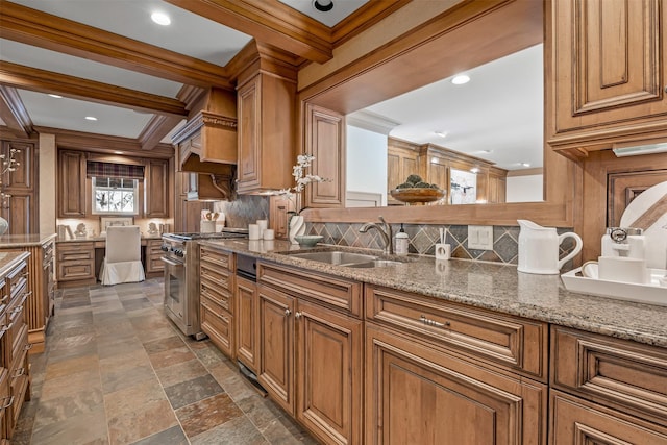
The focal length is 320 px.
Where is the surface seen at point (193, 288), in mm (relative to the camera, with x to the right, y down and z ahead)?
(-1330, 623, 2994)

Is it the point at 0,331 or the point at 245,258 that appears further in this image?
the point at 245,258

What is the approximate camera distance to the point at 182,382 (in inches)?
87.2

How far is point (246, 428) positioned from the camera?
1.73 meters

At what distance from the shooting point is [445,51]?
1.86 meters

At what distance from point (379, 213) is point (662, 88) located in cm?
146

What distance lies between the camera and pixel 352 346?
1.31 meters

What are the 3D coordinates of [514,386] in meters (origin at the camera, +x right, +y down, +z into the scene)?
(0.48, 0.43, 0.83)

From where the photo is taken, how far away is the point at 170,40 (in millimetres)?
2553

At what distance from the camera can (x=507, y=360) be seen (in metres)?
0.85

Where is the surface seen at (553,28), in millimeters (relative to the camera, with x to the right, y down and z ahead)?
(757, -666, 1083)

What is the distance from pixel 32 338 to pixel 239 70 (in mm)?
2941

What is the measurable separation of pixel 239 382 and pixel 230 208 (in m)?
2.45

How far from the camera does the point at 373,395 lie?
123cm

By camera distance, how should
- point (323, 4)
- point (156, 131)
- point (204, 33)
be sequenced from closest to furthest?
point (323, 4) < point (204, 33) < point (156, 131)

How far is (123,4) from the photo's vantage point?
210cm

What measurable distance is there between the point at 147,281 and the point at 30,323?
112 inches

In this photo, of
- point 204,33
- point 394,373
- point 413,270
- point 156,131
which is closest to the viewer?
point 394,373

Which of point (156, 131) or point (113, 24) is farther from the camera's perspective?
point (156, 131)

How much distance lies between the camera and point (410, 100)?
3236 mm

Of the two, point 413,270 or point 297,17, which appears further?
point 297,17

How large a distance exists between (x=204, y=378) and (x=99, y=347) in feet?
4.18

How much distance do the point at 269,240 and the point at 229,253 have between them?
1.89ft
